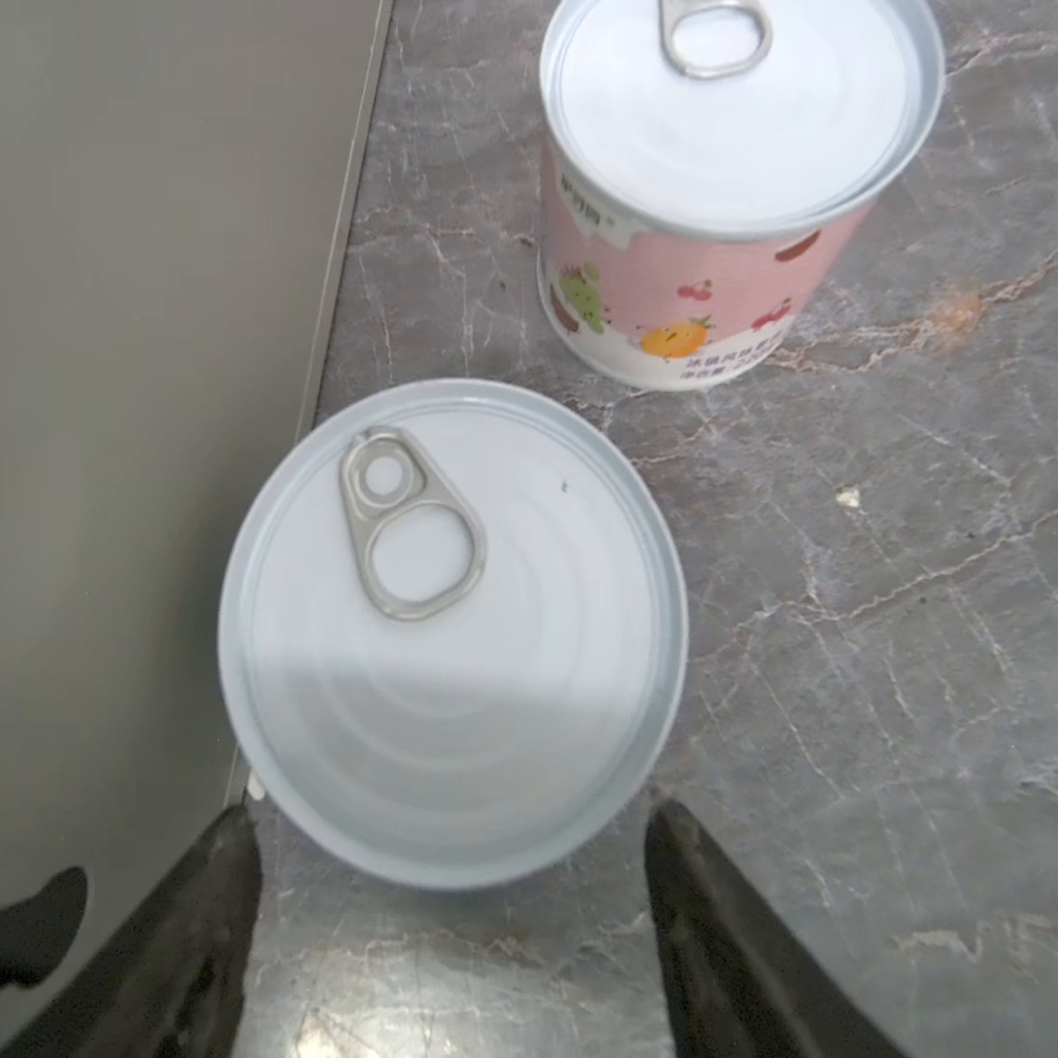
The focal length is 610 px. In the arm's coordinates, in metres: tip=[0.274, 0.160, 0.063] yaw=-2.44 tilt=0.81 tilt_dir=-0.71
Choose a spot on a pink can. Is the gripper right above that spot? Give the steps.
Pink can: pixel (738, 100)
Where the gripper would land: (443, 843)
Gap right in the picture ≈ 0.060 m
Gap up in the picture ≈ 0.126 m
Picture right, in the arm's axes = (cos(yaw), sin(yaw)) = (cos(-2.44), sin(-2.44)) = (-0.764, -0.645)
Picture up, in the arm's axes = (-sin(yaw), cos(yaw)) = (0.645, -0.764)
Move = gap right · picture right + gap up · picture up = 0.060 · (-0.764, -0.645) + 0.126 · (0.645, -0.764) = (0.035, -0.135) m
Goal = tip + move = (0.274, 0.160) + (0.035, -0.135) = (0.309, 0.025) m
Length of the move = √(0.035² + (-0.135)²) = 0.139 m
Lined up (within 0.02 m)? 0.139 ≥ 0.02, so no
